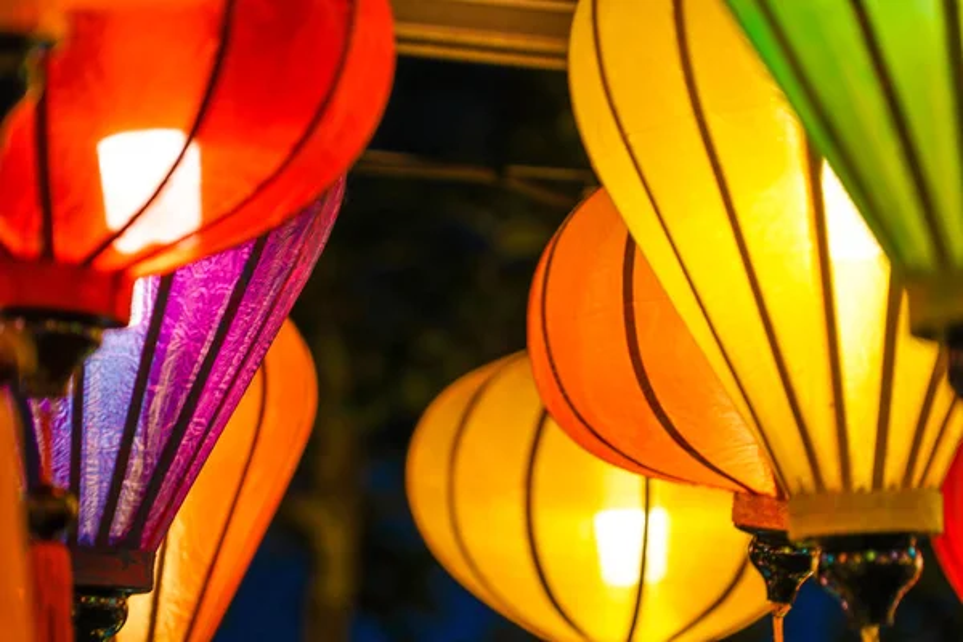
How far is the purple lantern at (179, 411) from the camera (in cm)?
202.4
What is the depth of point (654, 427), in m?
2.228
